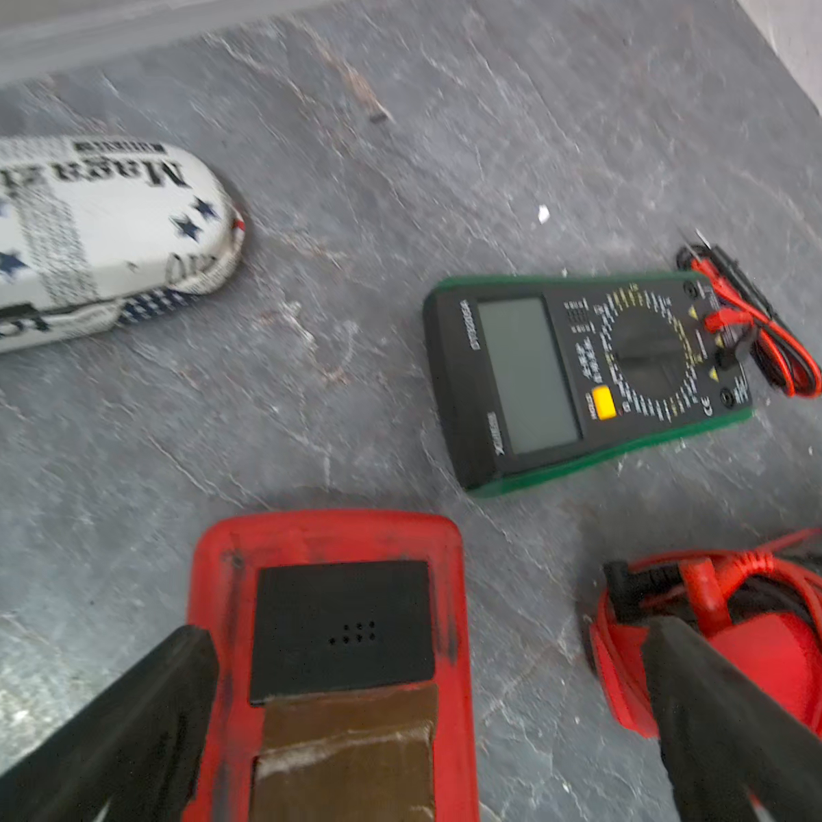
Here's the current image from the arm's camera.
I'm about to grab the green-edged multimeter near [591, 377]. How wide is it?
8.0 cm.
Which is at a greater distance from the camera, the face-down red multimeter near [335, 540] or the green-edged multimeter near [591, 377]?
The green-edged multimeter.
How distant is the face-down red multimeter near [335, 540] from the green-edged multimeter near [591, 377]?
12.9 cm.
